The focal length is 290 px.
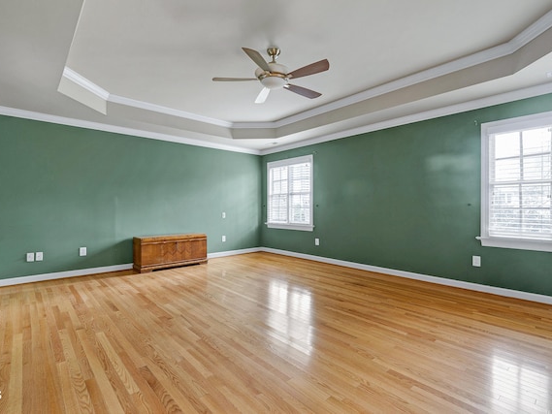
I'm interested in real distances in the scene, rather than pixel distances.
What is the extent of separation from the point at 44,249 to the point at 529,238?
6747 mm

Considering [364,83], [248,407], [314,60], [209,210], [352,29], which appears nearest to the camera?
[248,407]

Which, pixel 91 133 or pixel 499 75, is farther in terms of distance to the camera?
pixel 91 133

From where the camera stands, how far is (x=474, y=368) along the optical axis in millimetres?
2041

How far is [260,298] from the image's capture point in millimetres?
3659

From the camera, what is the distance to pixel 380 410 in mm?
1638

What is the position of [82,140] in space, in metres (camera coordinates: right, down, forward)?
(-3.20, -1.11, 4.86)

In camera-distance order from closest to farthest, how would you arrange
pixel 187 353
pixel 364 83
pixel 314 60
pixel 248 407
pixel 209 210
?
1. pixel 248 407
2. pixel 187 353
3. pixel 314 60
4. pixel 364 83
5. pixel 209 210

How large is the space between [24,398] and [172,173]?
4535 millimetres

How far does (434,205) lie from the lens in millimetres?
4339

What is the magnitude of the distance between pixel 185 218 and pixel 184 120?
6.49 feet

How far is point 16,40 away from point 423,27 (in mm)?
3625

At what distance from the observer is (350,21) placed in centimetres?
269

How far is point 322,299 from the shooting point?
361cm

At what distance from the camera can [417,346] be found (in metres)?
2.38

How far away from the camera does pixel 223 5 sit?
2.47m

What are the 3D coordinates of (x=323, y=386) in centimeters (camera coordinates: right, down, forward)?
(31, 116, 187)

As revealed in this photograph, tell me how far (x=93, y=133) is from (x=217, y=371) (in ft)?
15.2

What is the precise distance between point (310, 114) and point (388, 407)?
4605mm

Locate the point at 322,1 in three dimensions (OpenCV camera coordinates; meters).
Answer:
(0.39, -1.73, 2.43)

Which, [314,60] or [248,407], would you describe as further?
[314,60]

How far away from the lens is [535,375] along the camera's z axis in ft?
6.44

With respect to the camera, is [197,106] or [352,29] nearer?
[352,29]
